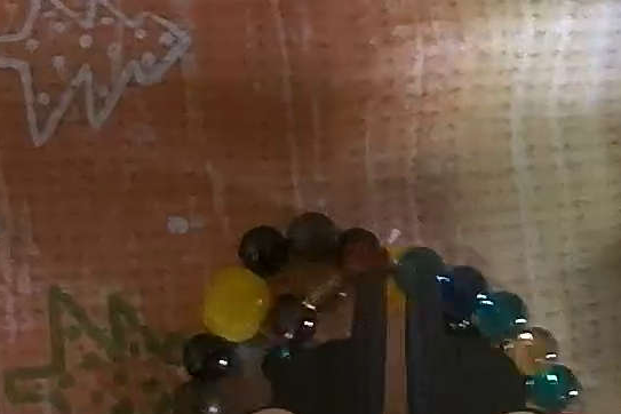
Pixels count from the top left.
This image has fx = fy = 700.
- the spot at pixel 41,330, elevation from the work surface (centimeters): 0.0
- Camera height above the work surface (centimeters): 14.0
